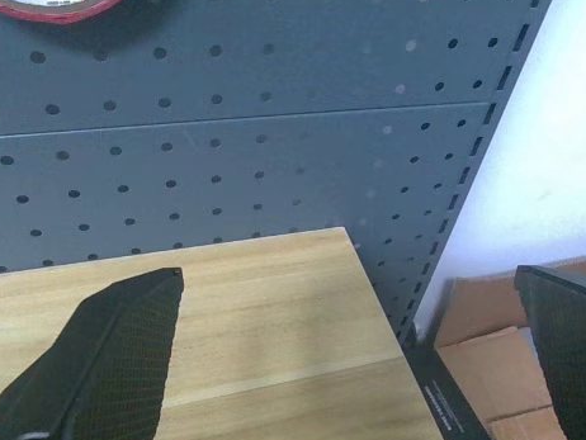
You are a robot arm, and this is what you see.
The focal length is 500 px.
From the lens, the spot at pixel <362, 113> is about 11 in away.
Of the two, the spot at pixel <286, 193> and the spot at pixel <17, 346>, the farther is the spot at pixel <286, 193>.
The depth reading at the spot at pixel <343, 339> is 11 in.
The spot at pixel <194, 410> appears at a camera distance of 9 in.
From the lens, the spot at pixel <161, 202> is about 11 in away.
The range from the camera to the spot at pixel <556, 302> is 4 in.
